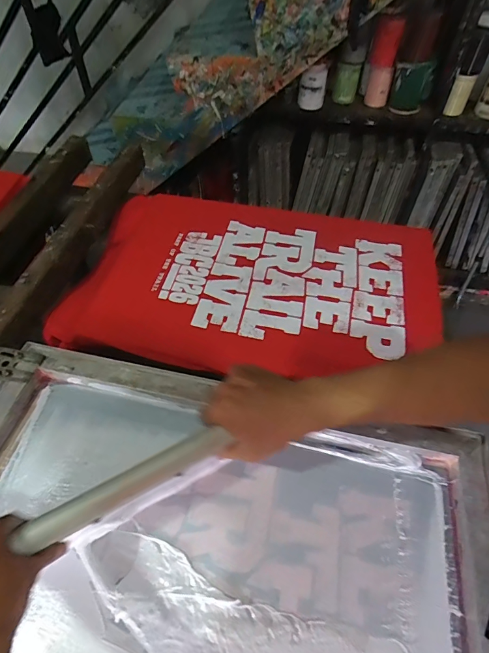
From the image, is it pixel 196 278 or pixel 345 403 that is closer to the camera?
pixel 345 403

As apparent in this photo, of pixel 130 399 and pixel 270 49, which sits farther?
pixel 270 49

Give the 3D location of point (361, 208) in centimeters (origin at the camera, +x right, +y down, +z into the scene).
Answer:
(54.0, -54.3, 175.0)

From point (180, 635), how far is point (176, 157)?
1532mm

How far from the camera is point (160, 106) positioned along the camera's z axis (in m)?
1.437

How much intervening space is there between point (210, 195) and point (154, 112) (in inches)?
18.91

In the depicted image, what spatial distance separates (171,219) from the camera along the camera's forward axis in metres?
0.803

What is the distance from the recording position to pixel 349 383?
37.4 cm

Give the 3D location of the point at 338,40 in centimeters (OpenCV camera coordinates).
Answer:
(26.8, -81.9, 108.7)

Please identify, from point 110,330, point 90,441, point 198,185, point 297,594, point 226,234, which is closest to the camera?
point 297,594

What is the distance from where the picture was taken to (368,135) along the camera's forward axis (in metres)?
1.424

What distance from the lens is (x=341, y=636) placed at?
1.302 ft

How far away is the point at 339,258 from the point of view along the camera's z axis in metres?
0.734

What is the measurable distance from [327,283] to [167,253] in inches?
12.51

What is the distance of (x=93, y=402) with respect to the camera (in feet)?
1.831

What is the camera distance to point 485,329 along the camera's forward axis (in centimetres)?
180.6

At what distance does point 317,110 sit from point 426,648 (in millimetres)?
1548

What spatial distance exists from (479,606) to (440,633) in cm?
5.1

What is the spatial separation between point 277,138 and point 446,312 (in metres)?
1.114

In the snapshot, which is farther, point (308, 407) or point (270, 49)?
point (270, 49)

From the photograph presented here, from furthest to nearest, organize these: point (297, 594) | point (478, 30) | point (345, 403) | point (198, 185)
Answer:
1. point (198, 185)
2. point (478, 30)
3. point (297, 594)
4. point (345, 403)

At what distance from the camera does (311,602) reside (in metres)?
0.416

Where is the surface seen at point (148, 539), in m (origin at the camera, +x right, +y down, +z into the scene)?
(-0.114, 0.253, 0.452)
